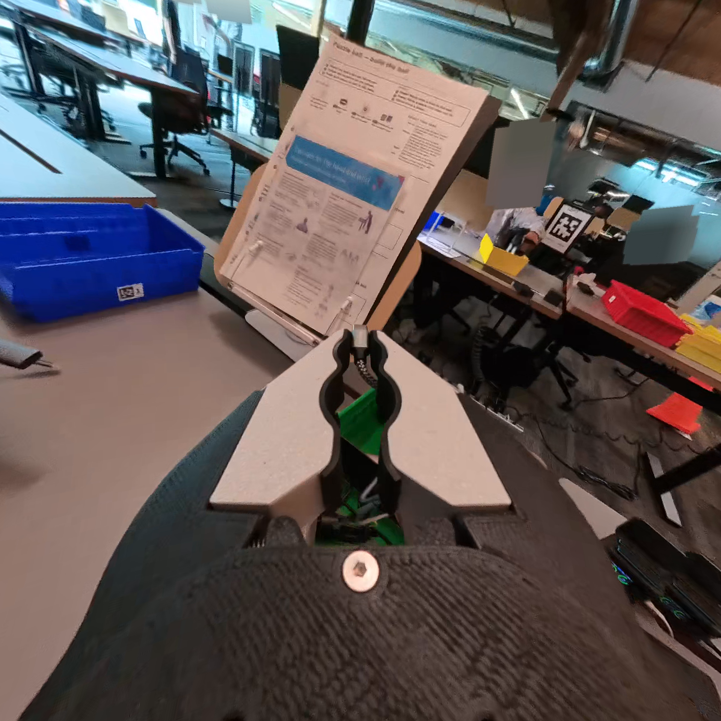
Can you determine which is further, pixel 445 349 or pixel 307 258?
pixel 445 349

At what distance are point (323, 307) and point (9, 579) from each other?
0.44m

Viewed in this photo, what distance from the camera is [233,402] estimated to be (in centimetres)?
48.1

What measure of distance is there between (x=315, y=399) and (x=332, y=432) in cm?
1.5

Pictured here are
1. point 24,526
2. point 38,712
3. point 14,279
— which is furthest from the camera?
point 14,279

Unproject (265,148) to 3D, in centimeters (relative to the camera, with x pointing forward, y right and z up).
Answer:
(208.4, -65.3, 146.3)

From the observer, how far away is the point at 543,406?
2105mm

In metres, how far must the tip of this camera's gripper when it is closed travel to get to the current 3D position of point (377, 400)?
0.05

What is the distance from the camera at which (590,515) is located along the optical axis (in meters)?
0.55

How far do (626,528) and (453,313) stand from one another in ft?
6.83

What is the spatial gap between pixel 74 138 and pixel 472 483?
182.14 inches

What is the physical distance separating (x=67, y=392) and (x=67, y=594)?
0.25 m

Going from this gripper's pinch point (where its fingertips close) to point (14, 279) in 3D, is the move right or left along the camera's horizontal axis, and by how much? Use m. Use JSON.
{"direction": "left", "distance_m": 0.472}

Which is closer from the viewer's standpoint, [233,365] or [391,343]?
[391,343]

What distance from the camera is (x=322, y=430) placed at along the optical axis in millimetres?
81

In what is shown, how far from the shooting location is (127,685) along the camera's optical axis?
0.04m

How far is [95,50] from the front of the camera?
268.9cm

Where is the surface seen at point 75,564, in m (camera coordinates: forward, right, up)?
(0.289, -0.273, -0.196)

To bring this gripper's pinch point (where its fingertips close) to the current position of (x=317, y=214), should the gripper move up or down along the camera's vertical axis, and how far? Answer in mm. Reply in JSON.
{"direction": "up", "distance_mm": 227}

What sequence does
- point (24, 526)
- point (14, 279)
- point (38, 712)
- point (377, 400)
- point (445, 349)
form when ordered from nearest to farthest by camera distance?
point (38, 712) → point (377, 400) → point (24, 526) → point (14, 279) → point (445, 349)

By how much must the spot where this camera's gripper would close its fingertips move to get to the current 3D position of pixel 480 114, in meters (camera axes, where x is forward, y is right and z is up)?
(0.294, 0.178, 0.349)

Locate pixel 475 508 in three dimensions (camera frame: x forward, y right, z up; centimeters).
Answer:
(6.3, 2.4, -3.1)

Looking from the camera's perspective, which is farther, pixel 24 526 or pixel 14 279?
pixel 14 279

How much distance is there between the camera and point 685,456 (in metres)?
2.22

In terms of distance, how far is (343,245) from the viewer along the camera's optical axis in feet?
1.60

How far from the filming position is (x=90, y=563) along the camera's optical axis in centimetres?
29.4

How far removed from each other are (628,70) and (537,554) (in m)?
7.94
